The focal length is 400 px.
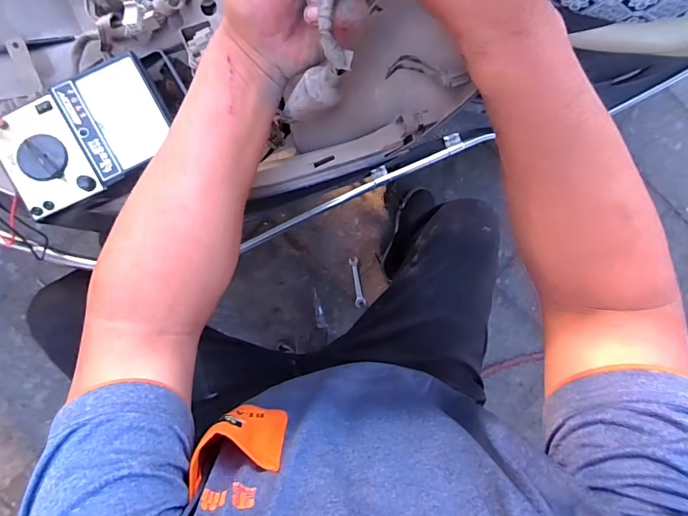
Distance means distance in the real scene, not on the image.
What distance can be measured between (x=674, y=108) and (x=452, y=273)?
1.39 m

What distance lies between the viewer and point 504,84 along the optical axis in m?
0.26

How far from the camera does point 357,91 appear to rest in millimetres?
394

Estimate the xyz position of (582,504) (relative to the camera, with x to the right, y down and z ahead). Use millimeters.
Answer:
(148, 153, 249)

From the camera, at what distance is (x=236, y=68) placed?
1.035 ft

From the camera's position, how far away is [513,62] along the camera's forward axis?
0.819 ft

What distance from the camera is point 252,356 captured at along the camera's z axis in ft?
2.01

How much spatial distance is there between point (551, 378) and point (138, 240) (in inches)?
13.68

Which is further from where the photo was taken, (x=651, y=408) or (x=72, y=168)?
(x=72, y=168)

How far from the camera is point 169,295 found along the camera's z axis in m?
0.32

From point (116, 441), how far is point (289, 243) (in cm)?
86.8

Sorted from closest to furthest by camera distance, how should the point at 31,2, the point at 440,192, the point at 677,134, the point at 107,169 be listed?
the point at 107,169 < the point at 31,2 < the point at 440,192 < the point at 677,134

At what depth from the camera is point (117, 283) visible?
0.986 feet

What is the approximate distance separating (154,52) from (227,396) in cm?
44.0

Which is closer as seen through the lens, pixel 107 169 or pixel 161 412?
pixel 161 412

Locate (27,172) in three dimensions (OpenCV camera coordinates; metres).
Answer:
(-0.309, -0.083, 0.393)

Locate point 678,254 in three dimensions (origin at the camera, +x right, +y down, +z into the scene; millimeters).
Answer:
(1108, -13, 1334)

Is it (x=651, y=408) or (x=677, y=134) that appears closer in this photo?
(x=651, y=408)

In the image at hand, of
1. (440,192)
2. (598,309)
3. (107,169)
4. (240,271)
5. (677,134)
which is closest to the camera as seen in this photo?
(598,309)

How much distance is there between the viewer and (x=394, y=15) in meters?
0.35

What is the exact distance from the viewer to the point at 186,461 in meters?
0.28

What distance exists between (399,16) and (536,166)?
0.596ft

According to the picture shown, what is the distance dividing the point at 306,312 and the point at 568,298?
806mm
